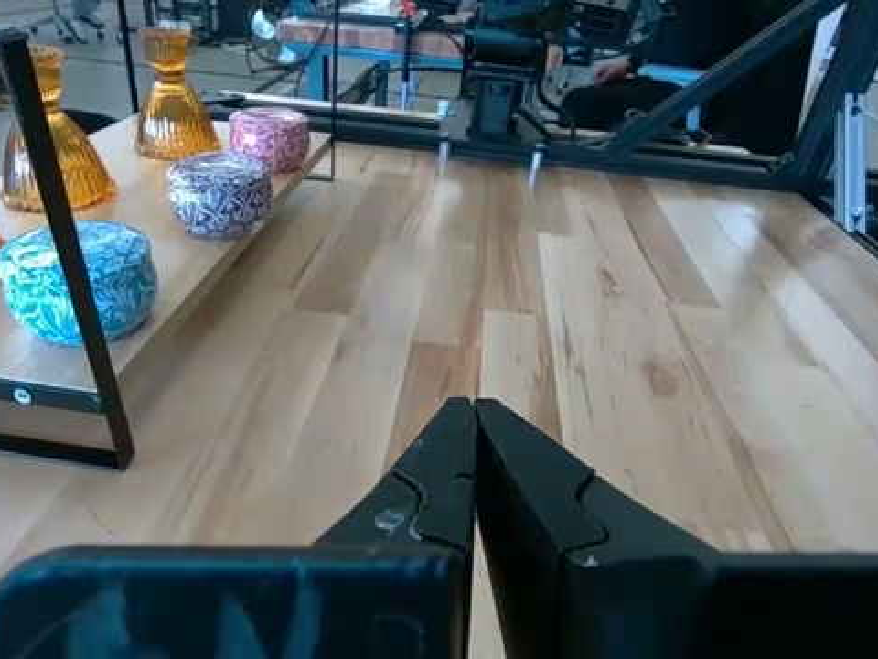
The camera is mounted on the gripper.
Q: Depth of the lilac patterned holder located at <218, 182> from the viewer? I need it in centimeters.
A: ~34.9 cm.
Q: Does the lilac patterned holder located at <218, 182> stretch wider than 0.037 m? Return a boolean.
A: True
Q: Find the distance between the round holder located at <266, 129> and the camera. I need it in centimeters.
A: ~45.9 cm.
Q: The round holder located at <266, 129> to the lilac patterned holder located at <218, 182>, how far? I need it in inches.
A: ~5.1 in.
